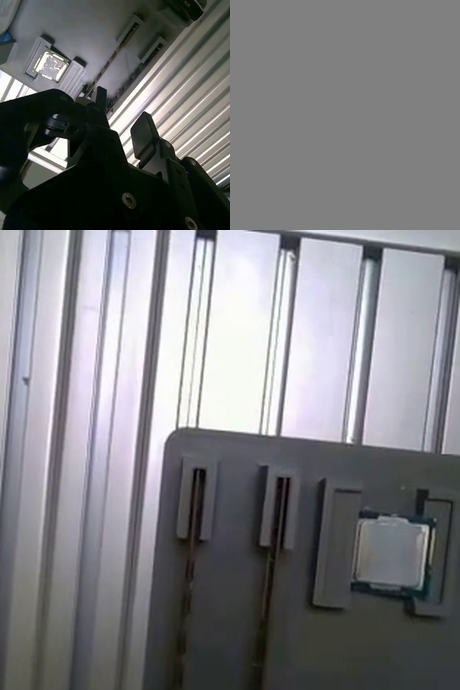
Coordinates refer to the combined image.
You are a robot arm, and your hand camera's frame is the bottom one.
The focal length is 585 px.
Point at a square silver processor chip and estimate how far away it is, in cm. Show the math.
Pixel: (388, 550)
Opposite edges: (354, 550), (428, 556)
Size in pixels = √((428 - 354)² + (556 - 550)²) = 74 px
Actual size ≈ 3.2 cm
Depth = focal length × actual size / size in pixels = 585 × 3.2 / 74 = 25.3 cm
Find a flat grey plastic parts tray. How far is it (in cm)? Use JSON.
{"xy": [394, 671], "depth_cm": 27.4}
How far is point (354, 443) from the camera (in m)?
0.274
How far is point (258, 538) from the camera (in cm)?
26.6
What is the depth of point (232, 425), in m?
0.272
